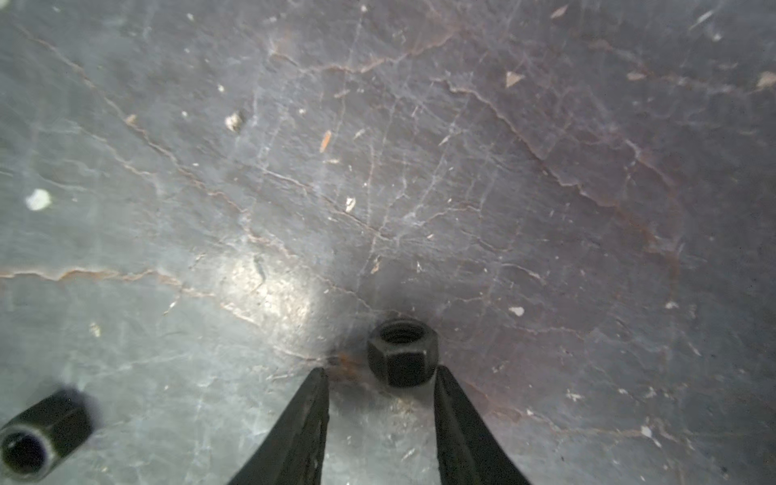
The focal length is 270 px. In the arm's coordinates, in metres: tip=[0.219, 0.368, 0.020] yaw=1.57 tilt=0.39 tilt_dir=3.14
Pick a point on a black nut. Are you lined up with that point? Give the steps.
Black nut: pixel (410, 371)
Where the gripper would land: (378, 374)
Offset right in the picture ≈ 0.010 m
Offset up in the picture ≈ 0.009 m
Picture right, in the arm's axes = (cos(yaw), sin(yaw)) = (cos(1.57), sin(1.57)) = (0.001, 1.000)
Picture up, in the arm's axes = (-sin(yaw), cos(yaw)) = (-1.000, 0.001)
Move = offset right · picture right + offset up · picture up = 0.010 · (0.001, 1.000) + 0.009 · (-1.000, 0.001) = (-0.009, 0.010) m
Goal = tip + move = (0.219, 0.368) + (-0.009, 0.010) = (0.210, 0.378) m
Distance to move = √((-0.009)² + 0.010²) = 0.013 m
Lined up (within 0.02 m)? 0.013 < 0.02, so yes
